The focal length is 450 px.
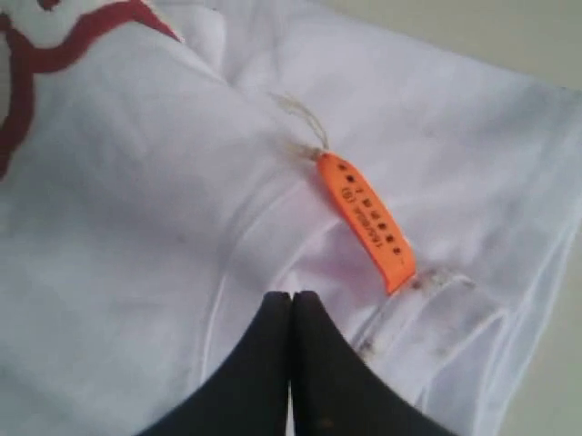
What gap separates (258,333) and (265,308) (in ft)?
0.041

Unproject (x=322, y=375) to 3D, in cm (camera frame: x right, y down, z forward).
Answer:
(0.6, 3.0, 7.7)

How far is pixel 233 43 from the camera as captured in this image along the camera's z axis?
9.10 inches

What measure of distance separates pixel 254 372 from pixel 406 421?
2.7 cm

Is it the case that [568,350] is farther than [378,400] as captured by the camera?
Yes

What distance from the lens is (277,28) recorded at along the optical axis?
9.13 inches

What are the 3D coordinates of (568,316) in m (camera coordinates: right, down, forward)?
(0.116, 0.048, 0.187)

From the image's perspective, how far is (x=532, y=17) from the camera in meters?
0.223

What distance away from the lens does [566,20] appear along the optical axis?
0.723 feet

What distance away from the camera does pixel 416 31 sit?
0.228 metres

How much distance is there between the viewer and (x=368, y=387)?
0.074m

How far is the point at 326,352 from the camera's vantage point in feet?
0.279

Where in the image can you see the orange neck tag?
(368,222)

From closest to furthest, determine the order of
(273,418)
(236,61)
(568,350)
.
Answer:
(273,418), (568,350), (236,61)

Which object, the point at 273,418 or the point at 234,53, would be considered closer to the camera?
the point at 273,418

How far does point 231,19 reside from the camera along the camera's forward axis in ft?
0.766

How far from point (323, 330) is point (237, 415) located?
3.3 centimetres
